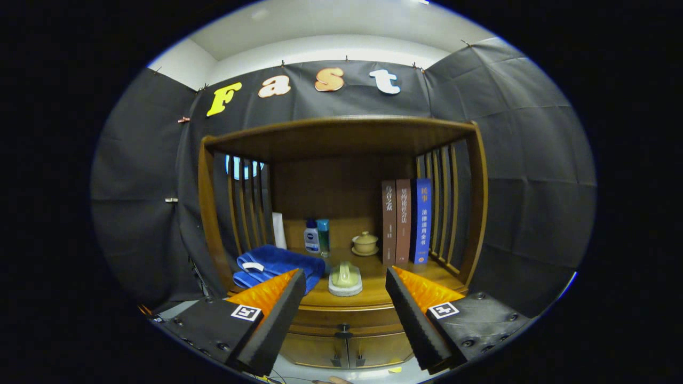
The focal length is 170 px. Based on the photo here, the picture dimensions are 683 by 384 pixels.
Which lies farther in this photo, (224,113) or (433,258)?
(224,113)

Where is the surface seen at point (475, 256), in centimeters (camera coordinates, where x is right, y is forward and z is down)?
(25.5, 25.5, 13.0)

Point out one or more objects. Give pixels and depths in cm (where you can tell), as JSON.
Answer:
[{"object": "teal bottle", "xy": [323, 234], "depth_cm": 52.9}, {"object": "small dark knob", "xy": [344, 334]}, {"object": "folded blue towel", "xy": [277, 266], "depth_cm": 34.1}, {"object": "wooden cabinet", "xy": [341, 224], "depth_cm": 61.0}, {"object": "saucer", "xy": [367, 254], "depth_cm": 51.5}, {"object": "scrub brush", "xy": [345, 279], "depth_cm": 32.2}]

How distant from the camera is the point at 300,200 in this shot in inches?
24.10

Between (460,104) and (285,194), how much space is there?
1.19 metres

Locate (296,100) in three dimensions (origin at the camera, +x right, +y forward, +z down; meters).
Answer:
(-0.315, 0.920, -0.723)

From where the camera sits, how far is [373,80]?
942 millimetres

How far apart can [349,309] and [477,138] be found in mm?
443

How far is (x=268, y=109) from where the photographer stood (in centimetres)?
90.9

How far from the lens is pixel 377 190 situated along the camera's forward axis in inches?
23.65

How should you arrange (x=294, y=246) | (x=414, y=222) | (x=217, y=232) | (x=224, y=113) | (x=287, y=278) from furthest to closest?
(x=224, y=113)
(x=294, y=246)
(x=414, y=222)
(x=217, y=232)
(x=287, y=278)

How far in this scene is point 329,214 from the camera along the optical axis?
2.004ft

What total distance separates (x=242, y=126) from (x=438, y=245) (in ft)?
4.12

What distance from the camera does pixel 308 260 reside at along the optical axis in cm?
38.9

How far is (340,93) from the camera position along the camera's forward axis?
93.3 centimetres

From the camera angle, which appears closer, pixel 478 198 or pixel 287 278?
pixel 287 278

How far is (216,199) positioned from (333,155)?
87.5cm

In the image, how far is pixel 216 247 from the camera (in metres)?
0.28
